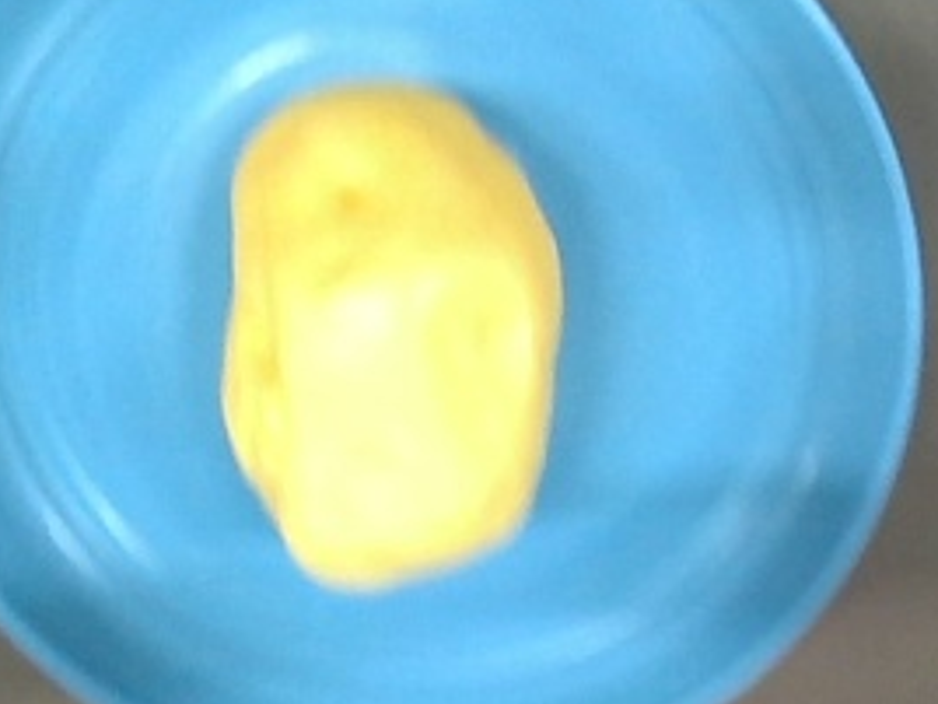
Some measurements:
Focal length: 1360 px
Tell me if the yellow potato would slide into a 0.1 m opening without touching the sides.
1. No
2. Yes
2.
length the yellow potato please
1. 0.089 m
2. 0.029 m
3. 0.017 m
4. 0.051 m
1.
